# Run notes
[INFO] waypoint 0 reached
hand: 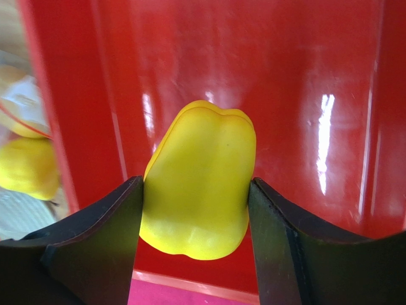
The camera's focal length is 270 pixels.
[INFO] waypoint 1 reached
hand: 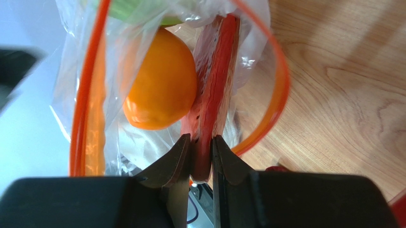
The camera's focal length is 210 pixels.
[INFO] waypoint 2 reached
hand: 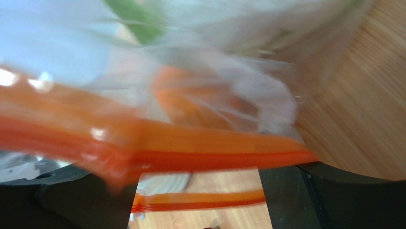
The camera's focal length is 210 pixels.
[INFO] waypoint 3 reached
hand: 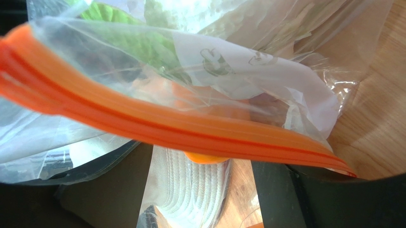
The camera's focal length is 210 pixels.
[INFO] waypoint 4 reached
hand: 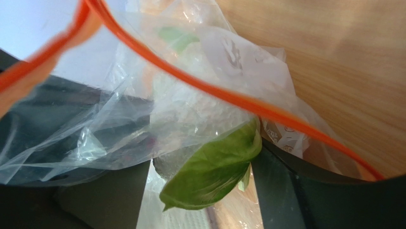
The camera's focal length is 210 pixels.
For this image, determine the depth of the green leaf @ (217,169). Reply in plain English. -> Maybe 107 mm.
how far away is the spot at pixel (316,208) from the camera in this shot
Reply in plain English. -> 62 mm.
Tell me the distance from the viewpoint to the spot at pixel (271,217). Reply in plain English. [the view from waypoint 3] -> It's roughly 102 mm from the lens.
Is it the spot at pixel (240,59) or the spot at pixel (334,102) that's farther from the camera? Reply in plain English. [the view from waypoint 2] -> The spot at pixel (240,59) is the more distant one.
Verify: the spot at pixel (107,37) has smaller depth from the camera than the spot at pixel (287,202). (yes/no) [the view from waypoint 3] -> No
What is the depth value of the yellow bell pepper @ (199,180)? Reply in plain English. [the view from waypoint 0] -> I'd say 137 mm.
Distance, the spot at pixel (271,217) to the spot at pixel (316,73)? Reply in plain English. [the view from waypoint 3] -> About 90 mm.
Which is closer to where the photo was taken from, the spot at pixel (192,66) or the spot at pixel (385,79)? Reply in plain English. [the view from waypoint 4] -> Looks like the spot at pixel (385,79).
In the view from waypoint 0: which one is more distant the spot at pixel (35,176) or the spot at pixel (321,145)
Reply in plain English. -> The spot at pixel (35,176).
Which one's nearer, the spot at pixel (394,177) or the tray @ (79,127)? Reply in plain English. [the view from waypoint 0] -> The spot at pixel (394,177) is the nearer one.
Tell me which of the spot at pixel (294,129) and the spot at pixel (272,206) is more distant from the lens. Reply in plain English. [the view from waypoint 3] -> It's the spot at pixel (294,129).
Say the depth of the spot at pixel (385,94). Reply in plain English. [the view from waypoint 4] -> It's 84 mm away.
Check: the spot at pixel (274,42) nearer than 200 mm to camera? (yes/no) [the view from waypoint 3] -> Yes
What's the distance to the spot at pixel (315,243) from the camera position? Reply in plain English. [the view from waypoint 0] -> About 62 mm.
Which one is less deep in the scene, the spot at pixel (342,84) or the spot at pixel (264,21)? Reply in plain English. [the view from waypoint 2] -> Looks like the spot at pixel (342,84).
